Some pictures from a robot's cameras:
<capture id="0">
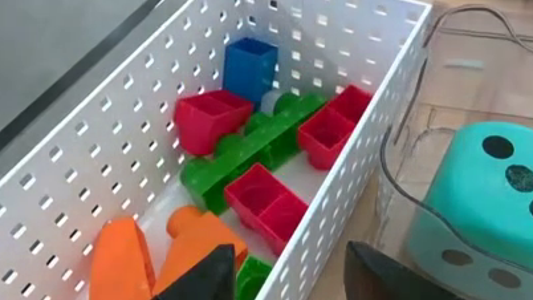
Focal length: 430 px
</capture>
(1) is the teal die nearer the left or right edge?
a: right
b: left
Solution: a
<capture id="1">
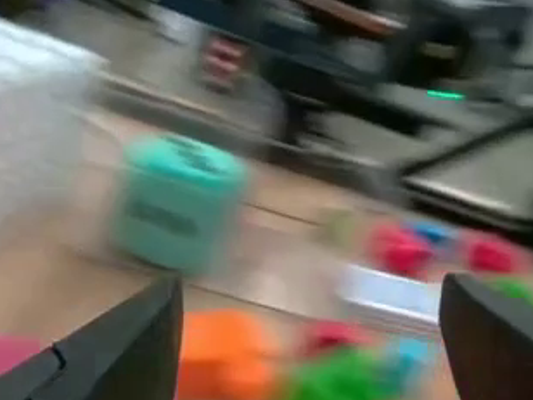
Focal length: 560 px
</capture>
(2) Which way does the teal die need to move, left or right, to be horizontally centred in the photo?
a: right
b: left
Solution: a
